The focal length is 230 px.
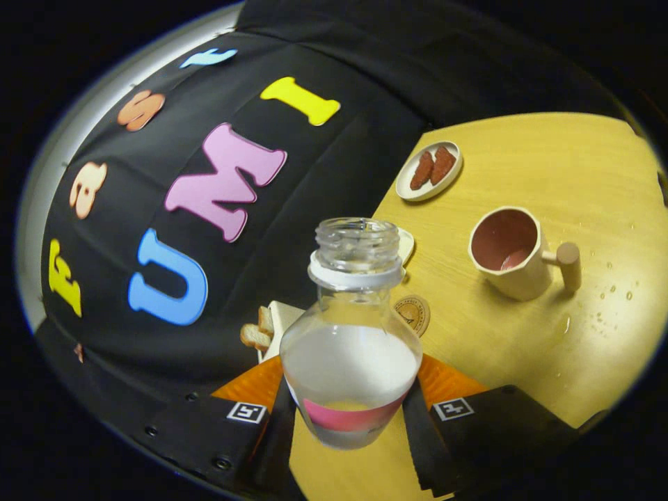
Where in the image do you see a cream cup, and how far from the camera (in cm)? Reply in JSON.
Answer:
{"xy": [512, 250], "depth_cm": 22.4}

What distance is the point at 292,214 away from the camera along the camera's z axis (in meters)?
0.723

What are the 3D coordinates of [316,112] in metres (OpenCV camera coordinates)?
(-0.077, -0.588, 0.698)

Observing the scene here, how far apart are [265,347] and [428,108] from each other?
3.872 ft

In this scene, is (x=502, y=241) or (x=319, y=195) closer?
(x=502, y=241)

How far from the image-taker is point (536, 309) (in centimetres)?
17.5

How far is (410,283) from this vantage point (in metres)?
0.399

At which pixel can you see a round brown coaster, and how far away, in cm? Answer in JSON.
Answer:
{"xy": [413, 313], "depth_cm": 33.8}

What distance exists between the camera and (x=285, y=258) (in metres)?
0.734

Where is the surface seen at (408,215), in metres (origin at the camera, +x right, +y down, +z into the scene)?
(0.181, -0.101, 0.535)

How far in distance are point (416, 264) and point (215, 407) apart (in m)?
0.412

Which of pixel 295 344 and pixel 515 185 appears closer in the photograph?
pixel 295 344

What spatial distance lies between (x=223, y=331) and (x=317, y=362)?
0.776 metres

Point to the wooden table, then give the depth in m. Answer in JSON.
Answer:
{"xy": [526, 348], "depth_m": 0.160}

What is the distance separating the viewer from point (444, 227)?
40.1 centimetres

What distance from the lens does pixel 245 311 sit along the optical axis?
71.3 cm

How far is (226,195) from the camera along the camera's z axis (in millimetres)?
656

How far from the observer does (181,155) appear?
1.940ft

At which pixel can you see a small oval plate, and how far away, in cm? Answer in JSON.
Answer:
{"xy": [428, 170], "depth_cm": 51.6}

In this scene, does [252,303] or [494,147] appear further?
[252,303]

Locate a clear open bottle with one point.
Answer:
(351, 334)
